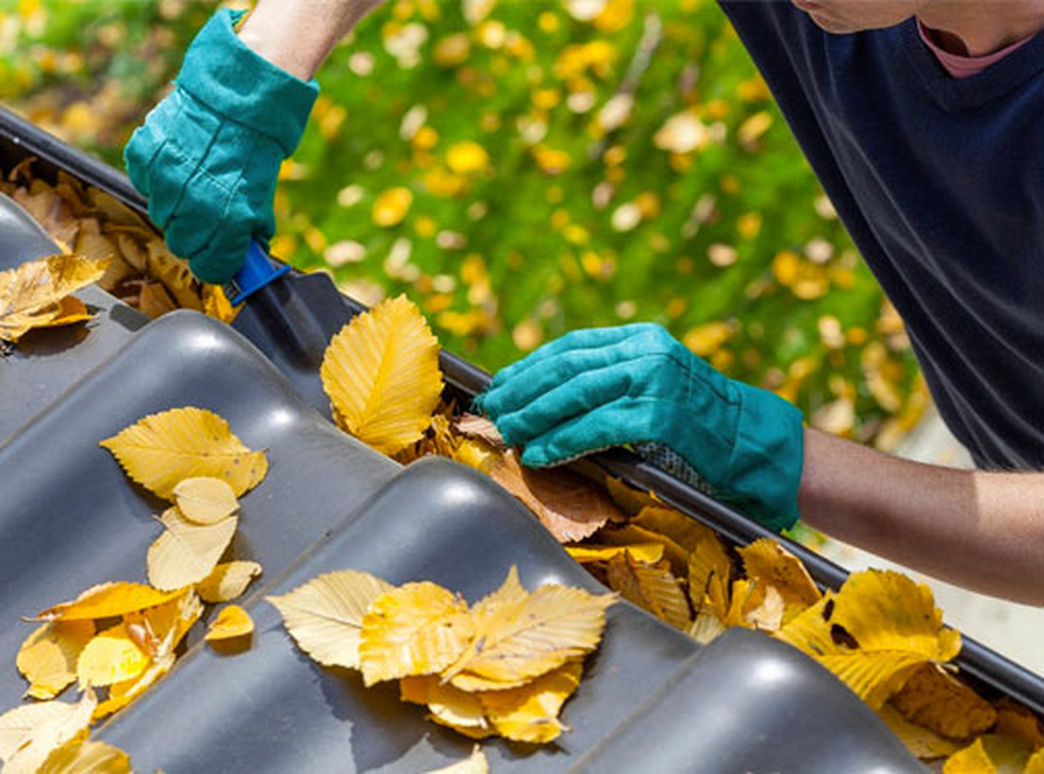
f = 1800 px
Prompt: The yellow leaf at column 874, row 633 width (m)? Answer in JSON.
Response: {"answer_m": 0.08}

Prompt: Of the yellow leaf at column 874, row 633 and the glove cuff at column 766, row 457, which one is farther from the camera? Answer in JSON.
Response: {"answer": "glove cuff"}

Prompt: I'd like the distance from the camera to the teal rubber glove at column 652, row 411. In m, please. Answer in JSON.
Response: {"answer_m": 1.22}

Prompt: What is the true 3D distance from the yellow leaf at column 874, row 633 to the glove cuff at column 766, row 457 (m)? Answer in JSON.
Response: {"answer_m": 0.24}

